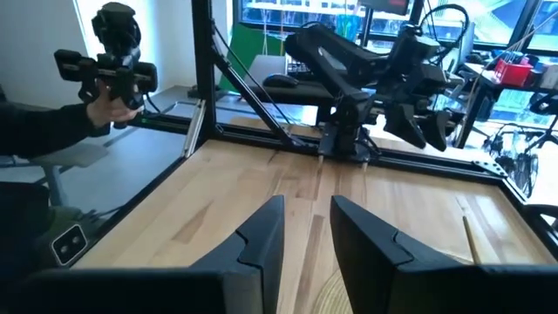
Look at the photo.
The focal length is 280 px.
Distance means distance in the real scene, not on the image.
As the crow flies, the spot at (476, 244) to the spot at (212, 33) is 67.4 centimeters.
As the crow flies, the spot at (336, 115) to the spot at (377, 233) is 62.5 centimeters.
As the crow flies, the spot at (323, 54) to the spot at (495, 201) is 52.8 centimeters.
The spot at (377, 233) is at a depth of 7.4 centimeters.
The spot at (476, 244) is more remote from the camera than the spot at (350, 242) by 40.4 centimeters.
From the viewpoint of this photo, the spot at (212, 33) is 63.7 centimeters away.
Out of the spot at (323, 54) and the spot at (495, 201), the one further from the camera is the spot at (323, 54).
The distance from the camera to the spot at (336, 115) is 67.8 centimeters.
